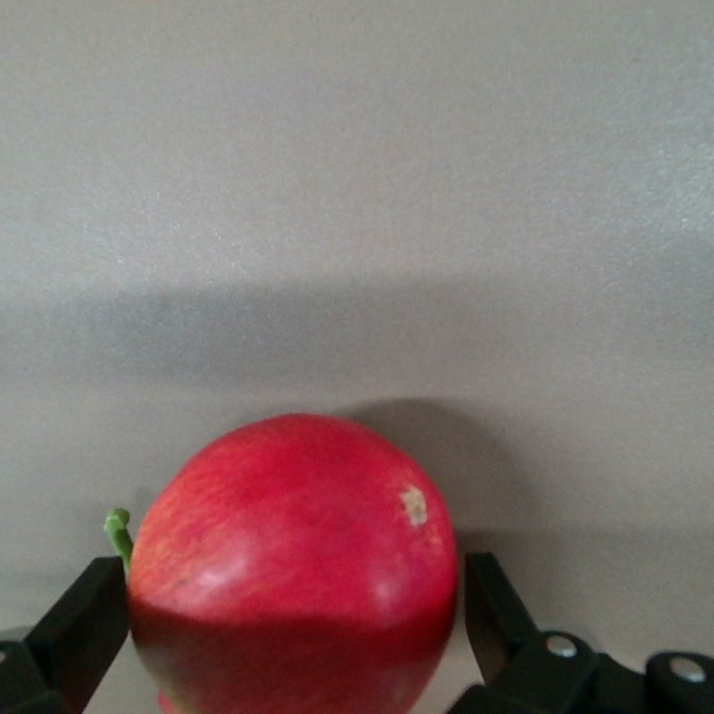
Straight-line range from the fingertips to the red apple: 6cm.
